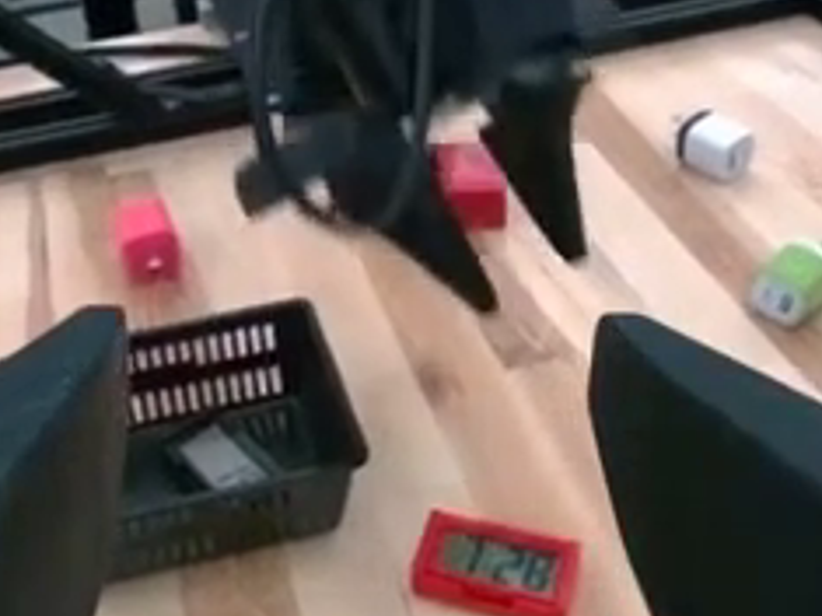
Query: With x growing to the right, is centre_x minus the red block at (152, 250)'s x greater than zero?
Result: yes
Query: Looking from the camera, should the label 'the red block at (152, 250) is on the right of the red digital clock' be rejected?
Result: yes
